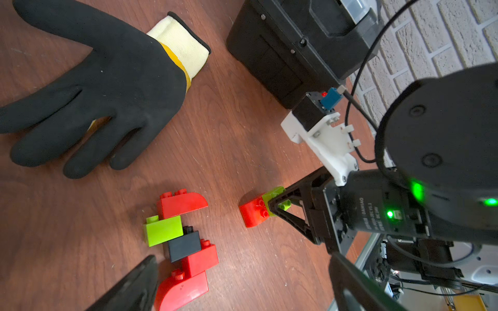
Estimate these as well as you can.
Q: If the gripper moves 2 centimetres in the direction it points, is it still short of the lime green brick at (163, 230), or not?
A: yes
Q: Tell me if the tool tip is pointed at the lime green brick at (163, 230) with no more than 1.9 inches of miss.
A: no
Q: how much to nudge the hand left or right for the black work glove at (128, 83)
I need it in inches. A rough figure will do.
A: 5 inches to the left
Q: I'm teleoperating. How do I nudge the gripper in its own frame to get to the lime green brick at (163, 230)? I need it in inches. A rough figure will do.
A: 3 inches to the left, 2 inches down, 2 inches forward
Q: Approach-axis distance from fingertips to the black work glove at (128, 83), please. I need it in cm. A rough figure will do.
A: 16 centimetres
